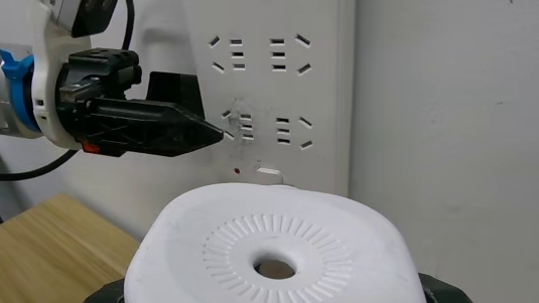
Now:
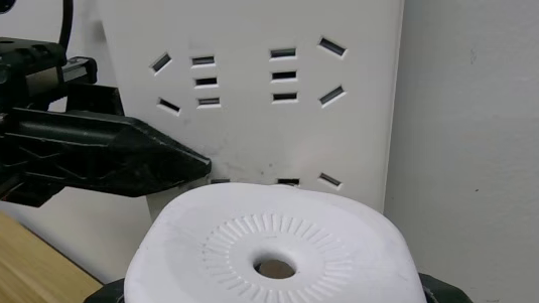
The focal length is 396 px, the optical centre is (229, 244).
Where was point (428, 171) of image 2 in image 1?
[384, 120]
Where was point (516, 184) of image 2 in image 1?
[441, 124]
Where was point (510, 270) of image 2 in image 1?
[448, 191]
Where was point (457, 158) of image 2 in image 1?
[402, 109]
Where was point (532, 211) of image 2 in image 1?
[454, 143]
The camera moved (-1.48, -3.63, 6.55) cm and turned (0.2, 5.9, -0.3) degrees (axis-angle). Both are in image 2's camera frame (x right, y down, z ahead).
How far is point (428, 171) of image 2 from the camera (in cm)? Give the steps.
Match in image 1: (384, 120)
Lens distortion: small
Without the rotation = (384, 120) rotated by (-0.2, -5.9, 0.3) degrees = (339, 126)
Shift in x = 339 - 428 = -89 px
Pixels from centre = 339 - 229 = 110 px
Depth = (focal length * move right - pixels from centre * move ahead) / shift = (396 * (-1.48) - 110 * 6.55) / (-89) = (-586.08 - 720.5) / (-89) = -1306.58 / (-89) = 14.7 cm
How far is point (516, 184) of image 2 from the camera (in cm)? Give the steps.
Match in image 1: (441, 124)
Lens distortion: small
Without the rotation = (441, 124) rotated by (-0.2, -5.9, 0.3) degrees = (392, 132)
Shift in x = 392 - 516 = -124 px
Pixels from centre = 392 - 229 = 163 px
Depth = (focal length * move right - pixels from centre * move ahead) / shift = (396 * (-1.48) - 163 * 6.55) / (-124) = (-586.08 - 1067.65) / (-124) = -1653.73 / (-124) = 13.3 cm
